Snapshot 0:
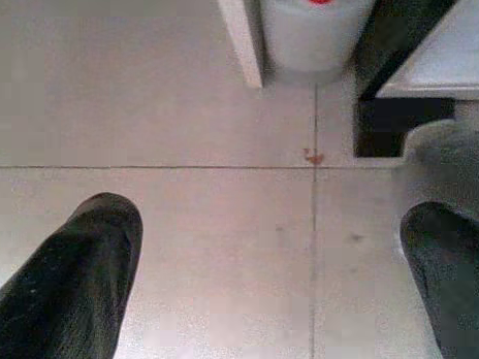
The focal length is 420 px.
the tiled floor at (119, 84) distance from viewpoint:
59 centimeters.
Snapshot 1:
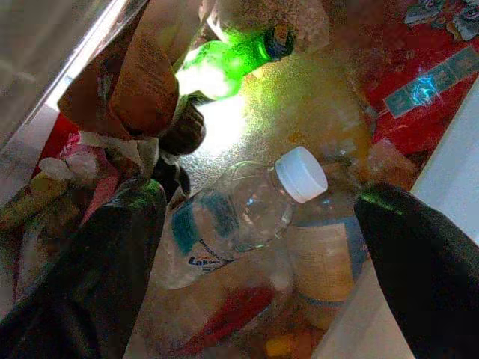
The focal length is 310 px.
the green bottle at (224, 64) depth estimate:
34 centimeters.
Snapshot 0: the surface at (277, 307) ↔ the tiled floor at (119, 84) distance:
37 centimeters.
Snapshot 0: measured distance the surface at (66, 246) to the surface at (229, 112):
50 centimeters.
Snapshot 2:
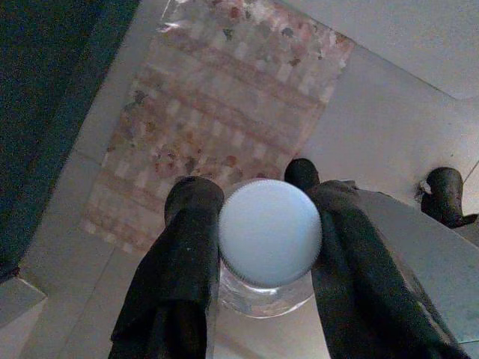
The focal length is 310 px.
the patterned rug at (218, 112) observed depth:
65 centimeters.
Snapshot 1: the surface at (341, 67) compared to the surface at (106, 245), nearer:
The surface at (106, 245).
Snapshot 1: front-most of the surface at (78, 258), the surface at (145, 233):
The surface at (78, 258).
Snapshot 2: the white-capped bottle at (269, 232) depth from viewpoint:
8 centimeters.
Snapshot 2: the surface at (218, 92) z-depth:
64 centimeters.
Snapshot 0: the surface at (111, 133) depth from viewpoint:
59 centimeters.
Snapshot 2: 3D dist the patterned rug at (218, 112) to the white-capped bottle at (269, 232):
59 centimeters.
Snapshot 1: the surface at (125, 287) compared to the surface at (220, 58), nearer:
The surface at (125, 287).
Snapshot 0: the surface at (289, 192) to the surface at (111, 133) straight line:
26 centimeters.
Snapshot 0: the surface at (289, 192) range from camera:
55 centimeters.
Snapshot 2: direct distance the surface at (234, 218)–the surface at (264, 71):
60 centimeters.
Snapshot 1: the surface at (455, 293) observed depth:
6 centimeters.
